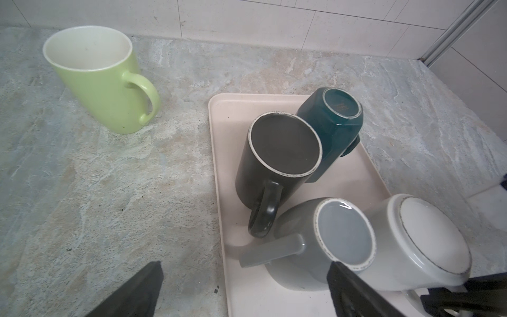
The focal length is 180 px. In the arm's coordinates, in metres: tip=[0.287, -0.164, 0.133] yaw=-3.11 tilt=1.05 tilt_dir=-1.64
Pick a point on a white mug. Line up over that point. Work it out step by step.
White mug: at (427, 241)
Where the gripper would land: (227, 277)
Gap right in the picture ≈ 0.177 m
Gap up in the picture ≈ 0.024 m
Picture right, in the arm's axes = (cos(yaw), sin(yaw)) = (cos(-3.11), sin(-3.11)) = (-1.000, -0.032)
Picture up, in the arm's axes = (-sin(yaw), cos(yaw)) = (0.032, -1.000)
Move = gap right × picture right + gap up × picture up = 0.177 × (-1.000, -0.032) + 0.024 × (0.032, -1.000) = (-0.176, -0.030) m
New position = tip + move = (0.287, -0.164) + (-0.176, -0.030) = (0.111, -0.194) m
Length of the move = √((-0.176)² + (-0.030)²) = 0.179 m
Already lined up (within 0.02 m)? 0.179 ≥ 0.02, so no
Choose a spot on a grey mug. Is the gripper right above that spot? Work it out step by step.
Grey mug: at (345, 233)
Where the gripper would land: (227, 277)
Gap right in the picture ≈ 0.081 m
Gap up in the picture ≈ 0.023 m
Picture right, in the arm's axes = (cos(yaw), sin(yaw)) = (cos(-3.11), sin(-3.11)) = (-1.000, -0.032)
Picture up, in the arm's axes = (-sin(yaw), cos(yaw)) = (0.032, -1.000)
Move = gap right × picture right + gap up × picture up = 0.081 × (-1.000, -0.032) + 0.023 × (0.032, -1.000) = (-0.080, -0.026) m
New position = tip + move = (0.287, -0.164) + (-0.080, -0.026) = (0.207, -0.190) m
Length of the move = √((-0.080)² + (-0.026)²) = 0.084 m
Lined up (within 0.02 m)? 0.084 ≥ 0.02, so no
